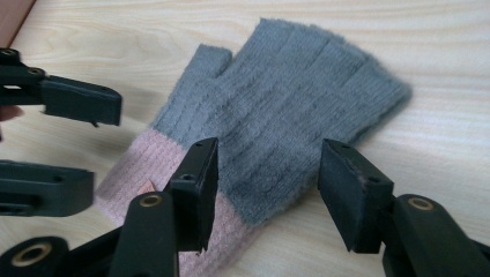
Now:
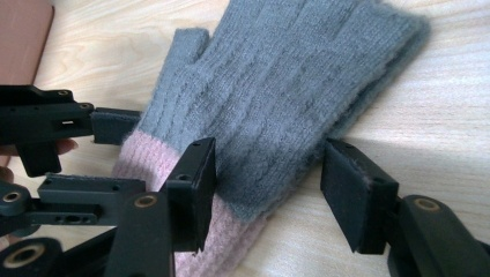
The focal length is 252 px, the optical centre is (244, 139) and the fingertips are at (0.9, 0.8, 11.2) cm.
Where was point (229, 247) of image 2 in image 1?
[232, 246]
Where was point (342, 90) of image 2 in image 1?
[345, 129]
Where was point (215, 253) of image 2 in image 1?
[220, 250]
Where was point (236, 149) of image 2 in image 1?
[247, 160]
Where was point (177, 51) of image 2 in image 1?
[200, 64]
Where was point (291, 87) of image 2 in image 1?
[303, 118]
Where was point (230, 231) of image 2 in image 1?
[236, 233]
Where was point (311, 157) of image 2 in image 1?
[311, 179]
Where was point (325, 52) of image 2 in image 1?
[333, 96]
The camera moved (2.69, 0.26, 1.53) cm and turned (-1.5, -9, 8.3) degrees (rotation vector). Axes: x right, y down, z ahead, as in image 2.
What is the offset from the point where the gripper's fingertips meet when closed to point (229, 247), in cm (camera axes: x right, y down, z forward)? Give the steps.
Match in image 1: (232, 246)
Lens distortion: small
Without the rotation = (232, 246) rotated by (1.5, 9, -8.3) degrees = (287, 237)
Disparity in x = 287 - 229 = 58 px
Pixels from centre = 287 - 244 = 43 px
Depth = (focal length * move right - pixels from centre * move ahead) / disparity = (252 * 2.69 - 43 * 1.53) / 58 = (677.88 - 65.79) / 58 = 612.09 / 58 = 10.6 cm
Right of the camera = (x - centre x) * depth / focal length = (229 - 244) * 10.6 / 252 = -0.6 cm
Down from the camera = (y - centre y) * depth / focal length = (247 - 139) * 10.6 / 252 = 4.5 cm
From the fingertips = (right, down, depth) - fingertips = (-0.6, 4.5, 10.6) - (0.9, 0.8, 11.2) = (-1.5, 3.7, -0.6) cm
Between the fingers? no
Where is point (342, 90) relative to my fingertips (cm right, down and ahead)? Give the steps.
Match in image 1: (345, 129)
Lens distortion: small
Without the rotation = (345, 129) rotated by (1.5, 9, -8.3) degrees = (391, 103)
Disparity in x = 391 - 342 = 49 px
Pixels from centre = 391 - 244 = 147 px
Depth = (focal length * move right - pixels from centre * move ahead) / disparity = (252 * 2.69 - 147 * 1.53) / 49 = (677.88 - 224.91) / 49 = 452.97 / 49 = 9.2 cm
Right of the camera = (x - centre x) * depth / focal length = (342 - 244) * 9.2 / 252 = 3.6 cm
Down from the camera = (y - centre y) * depth / focal length = (90 - 139) * 9.2 / 252 = -1.8 cm
From the fingertips = (right, down, depth) - fingertips = (3.6, -1.8, 9.2) - (0.9, 0.8, 11.2) = (2.7, -2.6, -2.0) cm
Between the fingers? no
